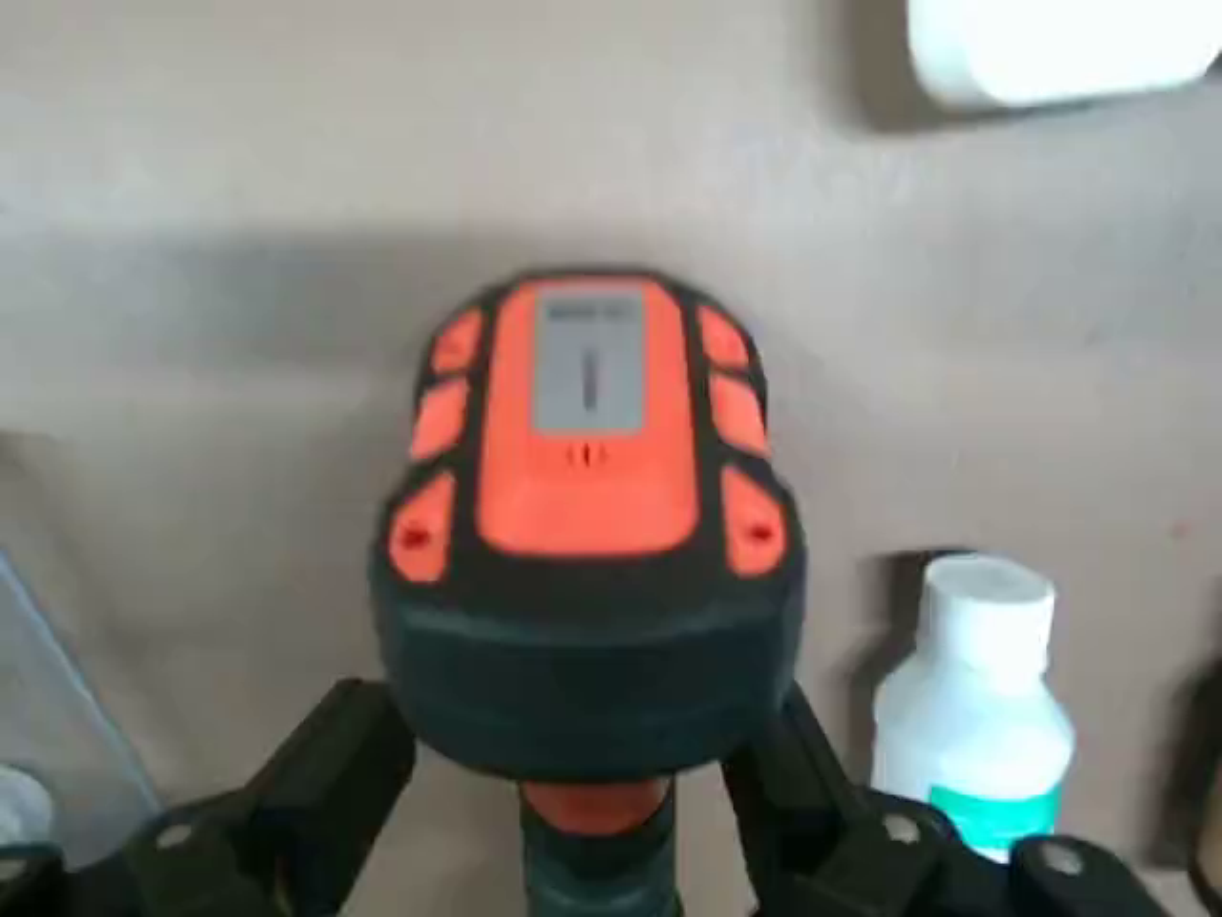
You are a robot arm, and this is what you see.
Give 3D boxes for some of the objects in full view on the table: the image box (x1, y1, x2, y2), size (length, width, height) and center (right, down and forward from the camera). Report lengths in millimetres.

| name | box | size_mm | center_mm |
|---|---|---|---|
| white plastic bottle | [871, 554, 1075, 862] | [62, 39, 43] | [89, 56, 182] |

